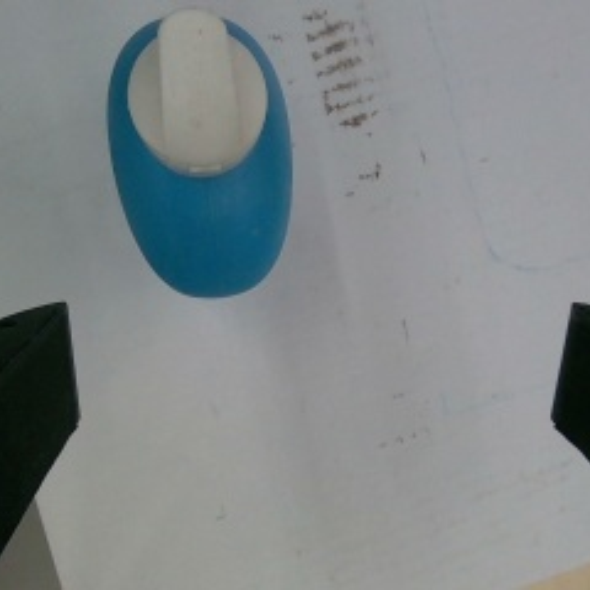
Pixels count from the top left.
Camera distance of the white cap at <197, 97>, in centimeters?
roughly 11.9 centimeters

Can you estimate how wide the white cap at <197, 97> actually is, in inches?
roughly 1.2 inches

